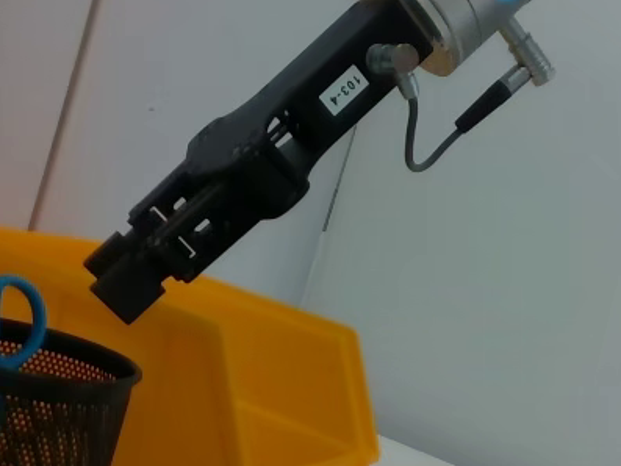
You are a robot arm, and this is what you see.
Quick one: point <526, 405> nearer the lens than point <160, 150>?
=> Nope
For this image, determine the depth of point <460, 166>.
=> About 0.872 metres
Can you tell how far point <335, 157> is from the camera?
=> About 0.905 metres
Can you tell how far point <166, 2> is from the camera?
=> About 0.615 metres
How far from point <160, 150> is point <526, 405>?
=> About 0.395 metres
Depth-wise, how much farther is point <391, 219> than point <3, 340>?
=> About 0.518 metres
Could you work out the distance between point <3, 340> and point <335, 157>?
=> About 0.558 metres
